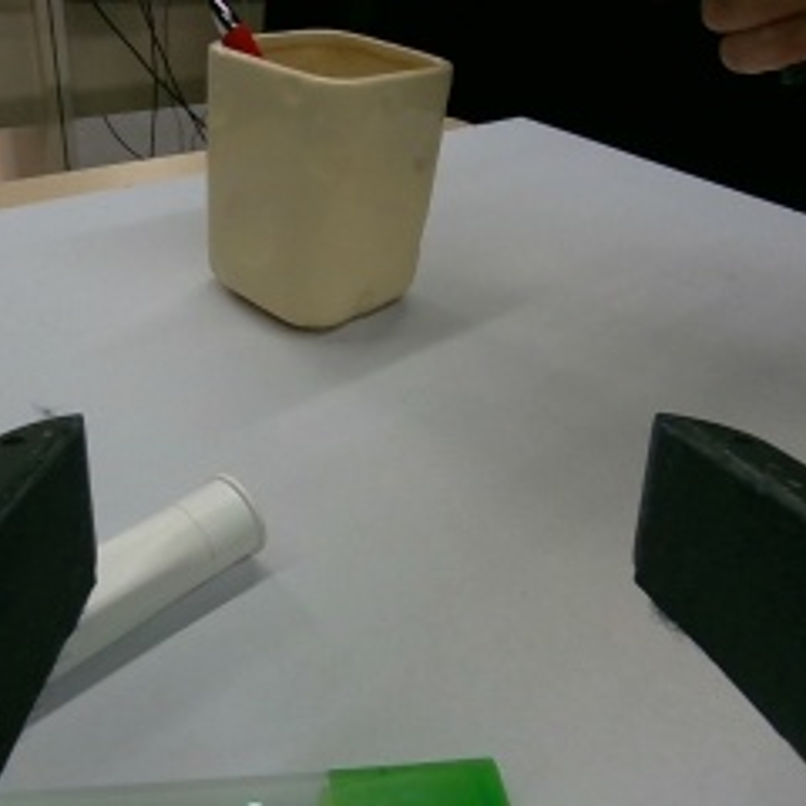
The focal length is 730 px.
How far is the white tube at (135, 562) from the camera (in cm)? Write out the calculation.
True size ≈ 2.3 cm
Endpoints: (117, 534), (162, 605)
Apparent size = √((162 − 117)² + (605 − 534)²) = 84 px
Depth = focal length × true size / apparent size = 730 × 2.3 / 84 = 20.0 cm
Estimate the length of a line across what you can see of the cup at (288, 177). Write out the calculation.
True size ≈ 9.7 cm
Endpoints: (209, 175), (430, 183)
Apparent size = √((430 − 209)² + (183 − 175)²) = 221 px
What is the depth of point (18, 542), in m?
0.075
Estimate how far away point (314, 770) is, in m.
0.176
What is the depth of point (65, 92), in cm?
161.3
